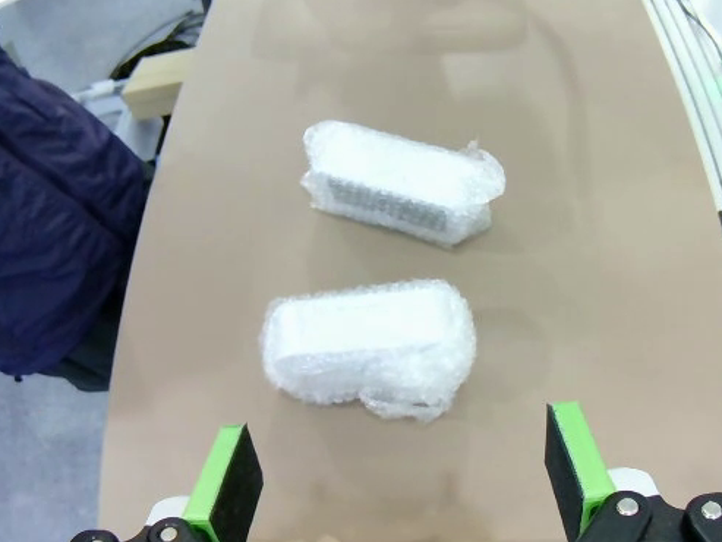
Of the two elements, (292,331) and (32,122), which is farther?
(32,122)

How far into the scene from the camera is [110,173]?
627mm

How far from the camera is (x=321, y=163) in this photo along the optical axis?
0.44m

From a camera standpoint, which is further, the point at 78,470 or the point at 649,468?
the point at 78,470

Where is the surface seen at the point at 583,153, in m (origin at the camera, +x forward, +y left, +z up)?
(0.500, -0.225, 0.121)

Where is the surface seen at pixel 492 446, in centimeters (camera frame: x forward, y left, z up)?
(40.4, -10.5, -14.1)

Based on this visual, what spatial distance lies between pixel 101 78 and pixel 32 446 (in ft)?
4.89

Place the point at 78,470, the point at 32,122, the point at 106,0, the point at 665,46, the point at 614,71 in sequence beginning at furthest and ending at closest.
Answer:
the point at 106,0
the point at 78,470
the point at 665,46
the point at 614,71
the point at 32,122

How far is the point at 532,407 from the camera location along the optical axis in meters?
0.41

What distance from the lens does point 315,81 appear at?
582 millimetres

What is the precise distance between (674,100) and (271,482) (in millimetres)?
578

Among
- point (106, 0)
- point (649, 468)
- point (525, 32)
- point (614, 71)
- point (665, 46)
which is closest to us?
point (649, 468)

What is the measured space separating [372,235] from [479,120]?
0.17 m

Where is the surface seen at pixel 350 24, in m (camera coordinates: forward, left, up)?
(0.615, 0.016, 0.307)

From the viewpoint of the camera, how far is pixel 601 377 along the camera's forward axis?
412 millimetres

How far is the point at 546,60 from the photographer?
0.56m

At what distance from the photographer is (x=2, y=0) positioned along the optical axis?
847mm

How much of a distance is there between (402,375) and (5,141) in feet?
1.59

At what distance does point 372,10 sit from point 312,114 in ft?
0.60

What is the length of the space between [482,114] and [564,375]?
28.1cm

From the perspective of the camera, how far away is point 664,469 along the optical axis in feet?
1.22

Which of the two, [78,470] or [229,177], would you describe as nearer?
[229,177]

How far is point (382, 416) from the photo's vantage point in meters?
0.43
